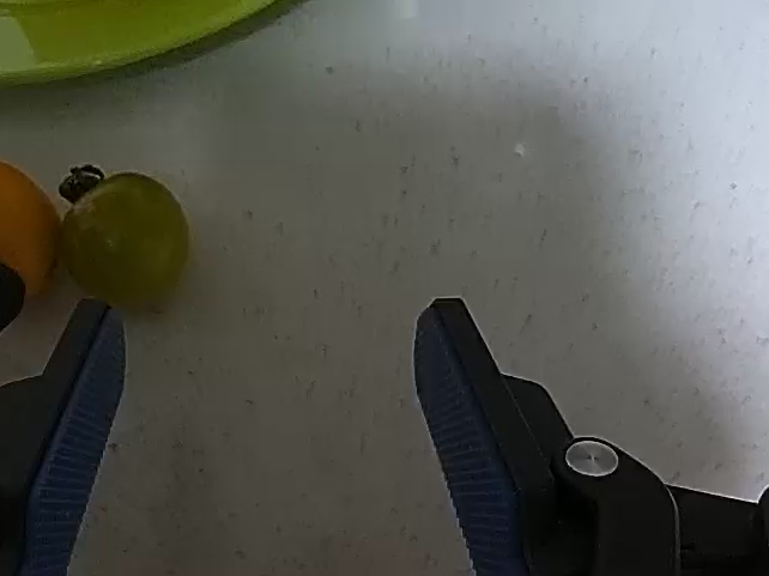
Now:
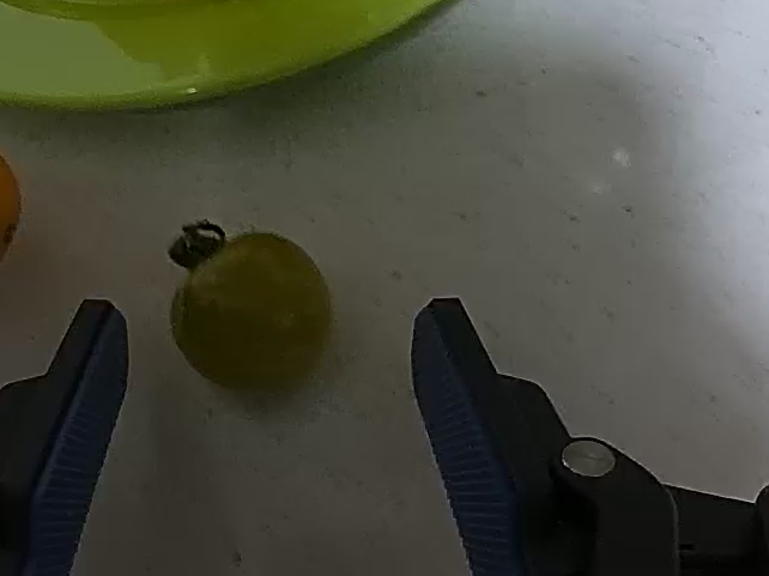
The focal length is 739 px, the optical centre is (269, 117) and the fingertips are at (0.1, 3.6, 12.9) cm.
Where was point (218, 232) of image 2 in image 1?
[98, 174]
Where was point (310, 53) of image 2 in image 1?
[181, 33]
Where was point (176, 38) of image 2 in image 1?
[80, 28]
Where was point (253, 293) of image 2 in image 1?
[125, 222]
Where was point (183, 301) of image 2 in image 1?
[68, 228]
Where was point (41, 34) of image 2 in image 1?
out of view
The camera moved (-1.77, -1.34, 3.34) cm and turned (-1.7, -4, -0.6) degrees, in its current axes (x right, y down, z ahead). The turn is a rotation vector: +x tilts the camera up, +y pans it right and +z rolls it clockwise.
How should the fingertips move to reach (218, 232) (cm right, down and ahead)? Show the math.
Same point in image 1: (98, 174)
Lens distortion: small
Without the rotation = (98, 174) rotated by (1.7, 4, 0.6) degrees = (151, 150)
Disparity in y = 150 - 232 = -82 px
Pixels from centre = 150 - 117 = 33 px
Depth = (focal length × move down - pixels from centre × move ahead) / disparity = (739 × (-1.34) - 33 × 3.34) / (-82) = (-990.26 - 110.22) / (-82) = -1100.48 / (-82) = 13.4 cm
Right of the camera = (x - centre x) × depth / focal length = (218 - 269) × 13.4 / 739 = -0.9 cm
Down from the camera = (y - centre y) × depth / focal length = (232 - 117) × 13.4 / 739 = 2.1 cm
Offset = (right, down, depth) - fingertips = (-0.9, 2.1, 13.4) - (0.1, 3.6, 12.9) = (-1.0, -1.5, 0.5) cm
Would closing now pinch that exact spot? maybe
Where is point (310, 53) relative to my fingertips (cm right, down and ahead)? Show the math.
Same point in image 1: (181, 33)
Lens distortion: small
Without the rotation = (181, 33) rotated by (1.7, 4, 0.6) degrees = (234, 11)
Disparity in x = 234 - 310 = -76 px
Pixels from centre = 234 - 269 = -35 px
Depth = (focal length × move right - pixels from centre × move ahead) / disparity = (739 × (-1.77) - (-35) × 3.34) / (-76) = (-1308.03 - (-116.9)) / (-76) = -1191.13 / (-76) = 15.7 cm
Right of the camera = (x - centre x) × depth / focal length = (310 - 269) × 15.7 / 739 = 0.9 cm
Down from the camera = (y - centre y) × depth / focal length = (53 - 117) × 15.7 / 739 = -1.4 cm
Offset = (right, down, depth) - fingertips = (0.9, -1.4, 15.7) - (0.1, 3.6, 12.9) = (0.8, -5.0, 2.8) cm
Would closing now pinch that exact spot? no
